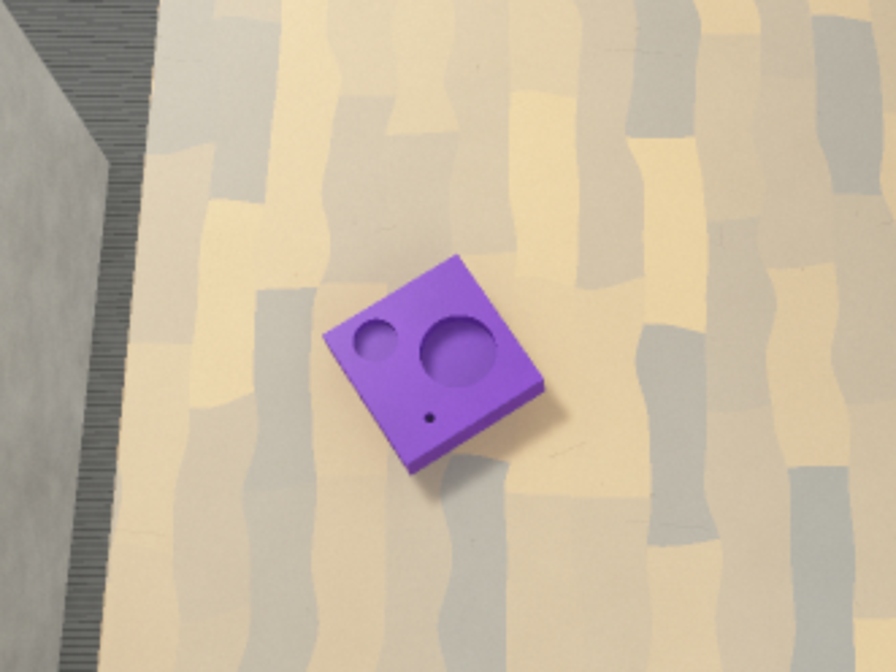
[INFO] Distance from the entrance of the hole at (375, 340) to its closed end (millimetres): 7
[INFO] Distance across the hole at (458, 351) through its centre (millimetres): 46
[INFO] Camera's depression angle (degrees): 69
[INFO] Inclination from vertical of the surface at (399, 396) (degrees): 90
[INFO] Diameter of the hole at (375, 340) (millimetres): 27
